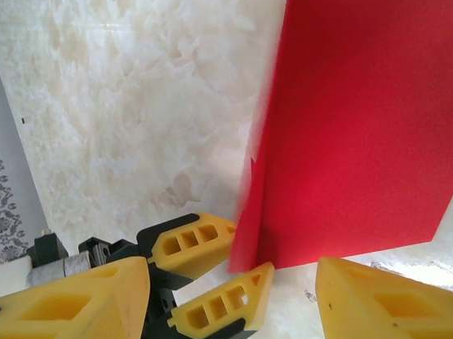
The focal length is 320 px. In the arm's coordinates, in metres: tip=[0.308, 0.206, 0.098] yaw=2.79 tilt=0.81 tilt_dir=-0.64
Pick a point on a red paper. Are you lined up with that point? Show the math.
Red paper: at (380, 106)
Where the gripper would land if lowered vertically: (363, 192)
Gap right in the image ≈ 0.005 m
Gap up in the image ≈ 0.042 m
Image right, in the arm's axes = (cos(yaw), sin(yaw)) = (cos(2.79), sin(2.79)) = (-0.939, 0.344)
Image up, in the arm's axes = (-sin(yaw), cos(yaw)) = (-0.344, -0.939)
Move = gap right × image right + gap up × image up = 0.005 × (-0.939, 0.344) + 0.042 × (-0.344, -0.939) = (-0.019, -0.038) m
New position = tip + move = (0.308, 0.206) + (-0.019, -0.038) = (0.289, 0.168) m
Distance to move = √((-0.019)² + (-0.038)²) = 0.042 m
Lined up (within 0.02 m)? 0.042 ≥ 0.02, so no
